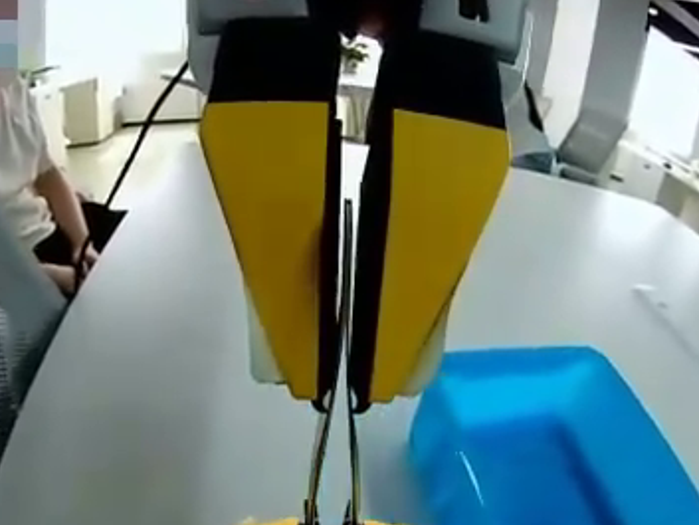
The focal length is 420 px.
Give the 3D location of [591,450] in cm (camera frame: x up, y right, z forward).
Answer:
(-10.2, 14.2, 19.4)

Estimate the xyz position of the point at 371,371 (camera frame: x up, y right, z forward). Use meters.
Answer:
(-0.017, 0.003, 0.062)

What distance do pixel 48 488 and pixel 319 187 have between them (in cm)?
19.8

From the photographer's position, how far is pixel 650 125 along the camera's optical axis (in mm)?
3482

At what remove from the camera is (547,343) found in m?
0.299

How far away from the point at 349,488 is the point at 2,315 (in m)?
0.246

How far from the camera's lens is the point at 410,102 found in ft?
0.220

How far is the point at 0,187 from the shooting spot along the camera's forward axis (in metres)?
0.581

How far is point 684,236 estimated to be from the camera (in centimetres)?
72.7

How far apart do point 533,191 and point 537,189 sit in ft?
0.069

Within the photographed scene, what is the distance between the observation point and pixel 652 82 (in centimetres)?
326.5

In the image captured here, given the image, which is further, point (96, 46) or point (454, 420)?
point (96, 46)

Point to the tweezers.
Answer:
[345,315]

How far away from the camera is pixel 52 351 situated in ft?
0.727

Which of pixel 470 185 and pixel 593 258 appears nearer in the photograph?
pixel 470 185

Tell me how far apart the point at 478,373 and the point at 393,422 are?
5.6 cm

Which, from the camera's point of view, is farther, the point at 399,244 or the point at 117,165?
the point at 117,165

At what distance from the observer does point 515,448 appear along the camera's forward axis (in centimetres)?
20.3
